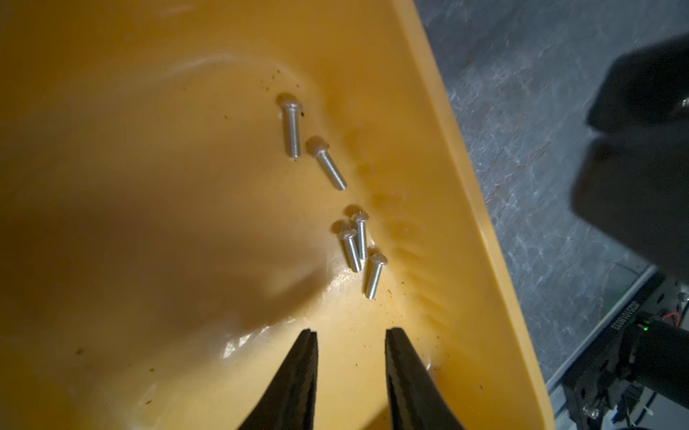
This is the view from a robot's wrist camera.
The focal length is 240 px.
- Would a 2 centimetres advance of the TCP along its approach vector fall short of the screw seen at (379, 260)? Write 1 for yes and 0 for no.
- 1
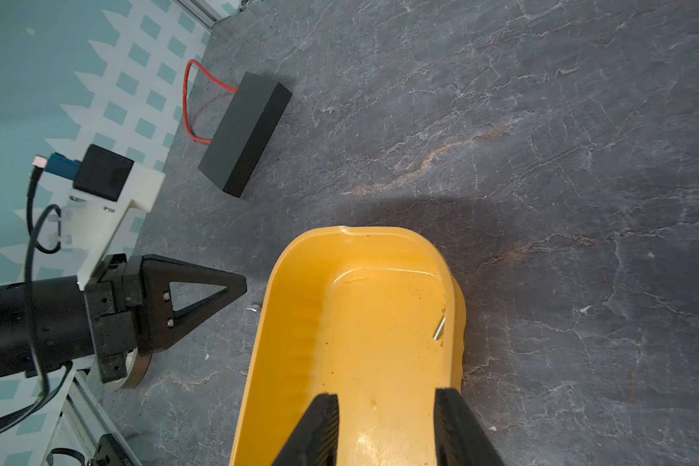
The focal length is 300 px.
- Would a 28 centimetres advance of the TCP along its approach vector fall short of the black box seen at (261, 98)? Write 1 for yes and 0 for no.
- 1
